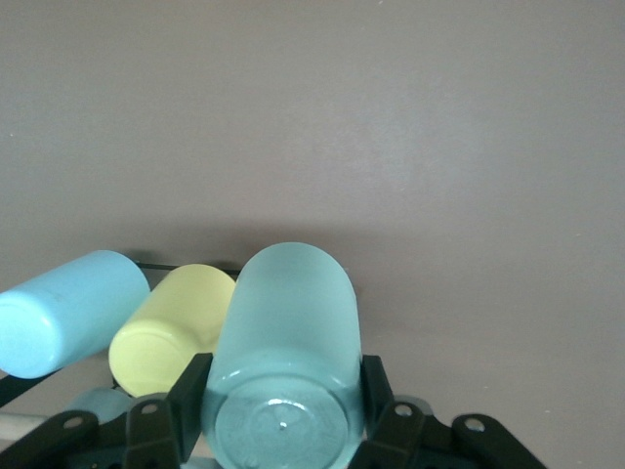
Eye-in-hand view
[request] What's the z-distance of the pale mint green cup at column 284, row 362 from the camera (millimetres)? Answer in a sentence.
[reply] The distance between the lens and the pale mint green cup at column 284, row 362 is 129 millimetres.
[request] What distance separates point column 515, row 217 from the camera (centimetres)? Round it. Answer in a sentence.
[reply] Point column 515, row 217 lies at roughly 36 centimetres from the camera.
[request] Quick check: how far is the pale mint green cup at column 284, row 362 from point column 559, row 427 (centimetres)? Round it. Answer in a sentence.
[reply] From the pale mint green cup at column 284, row 362 to point column 559, row 427 it is 39 centimetres.
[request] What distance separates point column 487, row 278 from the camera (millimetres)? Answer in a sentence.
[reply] Looking through the camera, point column 487, row 278 is about 365 millimetres away.
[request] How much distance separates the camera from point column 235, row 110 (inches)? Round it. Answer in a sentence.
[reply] The z-distance from the camera to point column 235, row 110 is 14 inches.
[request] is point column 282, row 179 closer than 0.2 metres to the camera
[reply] nope
